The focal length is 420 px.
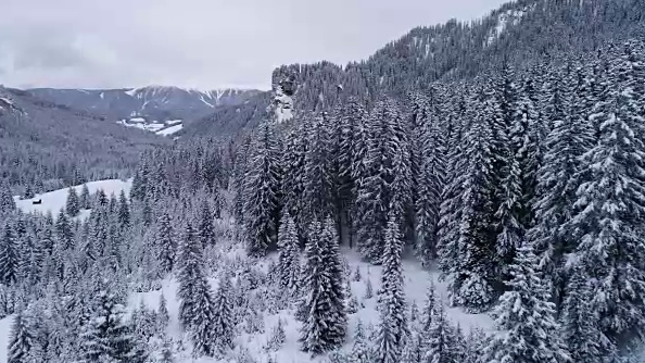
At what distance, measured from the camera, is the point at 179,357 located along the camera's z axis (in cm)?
3236

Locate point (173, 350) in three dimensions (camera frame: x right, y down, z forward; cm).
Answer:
(-1163, 1315, 3302)

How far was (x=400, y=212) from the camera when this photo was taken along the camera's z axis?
39.9 metres

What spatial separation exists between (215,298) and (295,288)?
7090 millimetres

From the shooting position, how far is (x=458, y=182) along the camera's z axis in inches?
1303

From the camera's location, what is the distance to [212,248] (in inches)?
2065

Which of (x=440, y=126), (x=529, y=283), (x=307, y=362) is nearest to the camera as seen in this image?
(x=529, y=283)

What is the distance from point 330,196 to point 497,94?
1890 centimetres

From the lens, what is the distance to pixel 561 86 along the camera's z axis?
3139 cm

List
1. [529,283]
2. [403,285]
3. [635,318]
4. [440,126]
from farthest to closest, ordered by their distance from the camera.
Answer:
[440,126] → [403,285] → [635,318] → [529,283]

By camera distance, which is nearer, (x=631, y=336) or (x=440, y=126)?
(x=631, y=336)

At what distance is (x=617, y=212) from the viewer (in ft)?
66.4

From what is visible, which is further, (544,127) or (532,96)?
(532,96)

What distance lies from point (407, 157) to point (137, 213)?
57.8m

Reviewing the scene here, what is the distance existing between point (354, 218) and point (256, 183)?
11.7m

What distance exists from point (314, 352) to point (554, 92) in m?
25.0

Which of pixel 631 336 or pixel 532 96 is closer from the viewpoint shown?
pixel 631 336

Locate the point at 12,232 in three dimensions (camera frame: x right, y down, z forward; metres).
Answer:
(-47.55, 7.76, 65.36)

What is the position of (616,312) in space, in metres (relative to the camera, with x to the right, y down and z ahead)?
(14.03, 6.25, 20.16)

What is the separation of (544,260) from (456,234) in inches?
333

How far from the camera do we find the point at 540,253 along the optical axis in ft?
84.6

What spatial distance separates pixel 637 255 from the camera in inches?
799

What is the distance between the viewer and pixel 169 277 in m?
49.0
